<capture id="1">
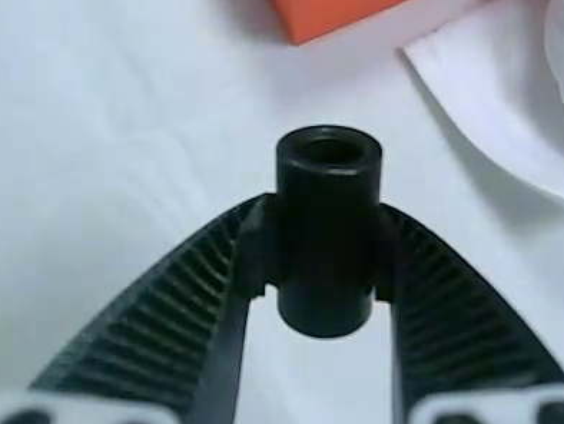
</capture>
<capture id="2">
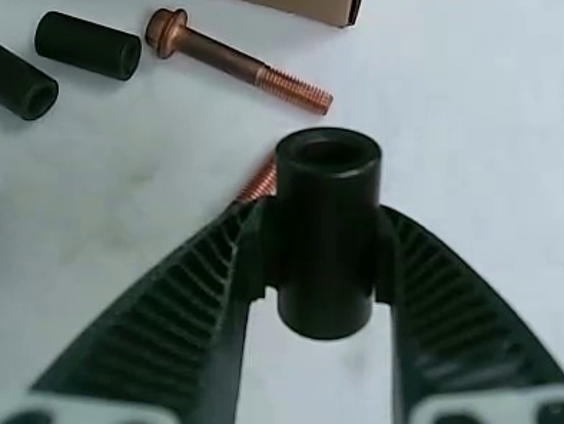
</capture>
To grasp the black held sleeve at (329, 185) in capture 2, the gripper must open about 1.9 centimeters.
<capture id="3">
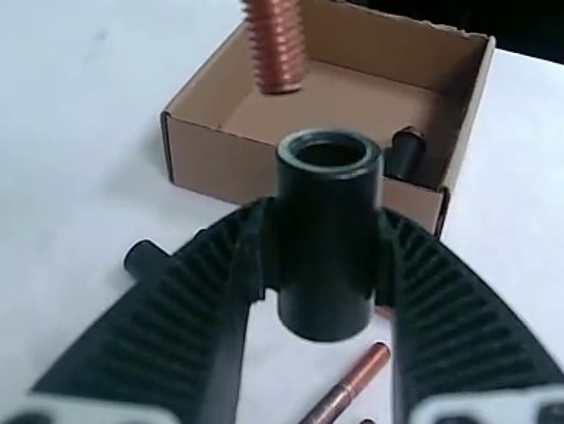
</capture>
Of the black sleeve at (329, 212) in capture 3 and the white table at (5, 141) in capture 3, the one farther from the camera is the white table.
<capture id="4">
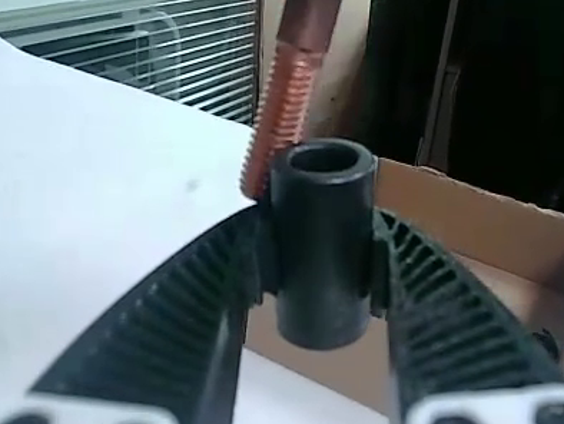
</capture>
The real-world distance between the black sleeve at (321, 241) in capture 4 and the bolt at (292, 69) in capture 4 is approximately 3.5 centimeters.
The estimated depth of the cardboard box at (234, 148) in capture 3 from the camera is 32.8 centimeters.
